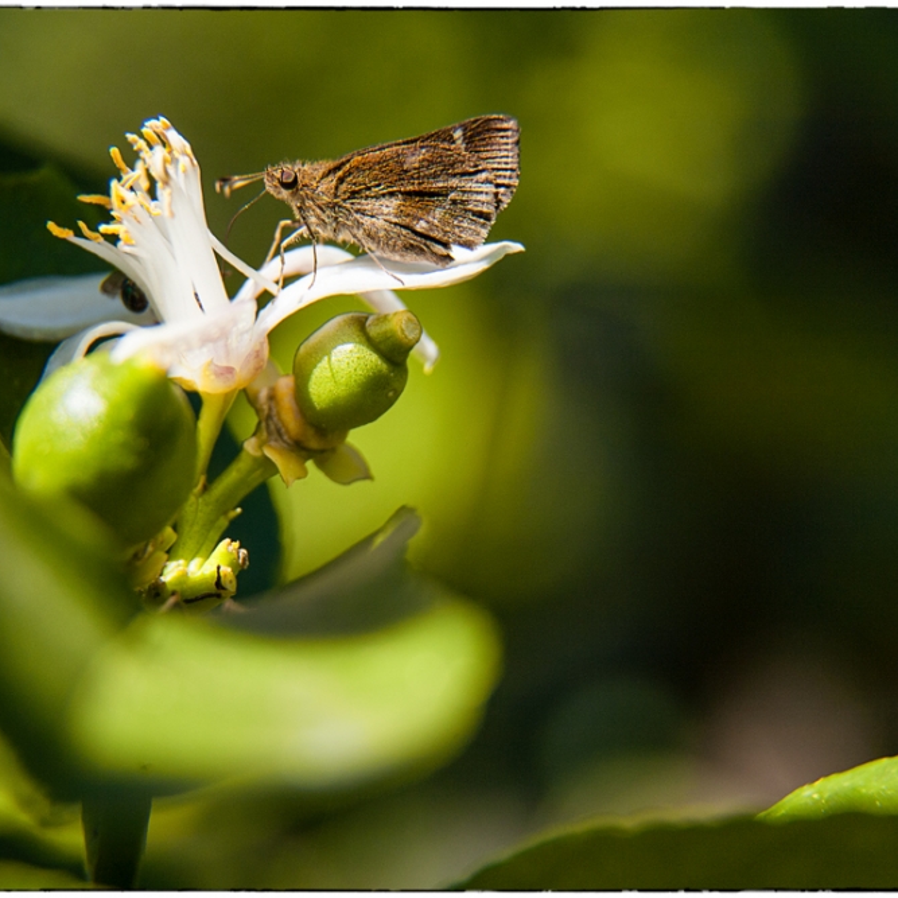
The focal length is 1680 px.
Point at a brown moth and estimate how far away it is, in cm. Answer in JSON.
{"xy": [401, 191], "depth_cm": 9.9}
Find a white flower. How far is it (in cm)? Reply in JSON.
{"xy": [193, 280], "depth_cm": 9.1}
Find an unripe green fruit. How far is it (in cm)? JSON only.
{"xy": [109, 443], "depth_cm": 7.7}
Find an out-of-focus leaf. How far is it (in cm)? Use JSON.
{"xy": [860, 834], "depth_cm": 8.1}
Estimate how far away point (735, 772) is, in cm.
12.7
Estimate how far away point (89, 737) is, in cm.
7.7
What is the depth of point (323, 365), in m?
0.086
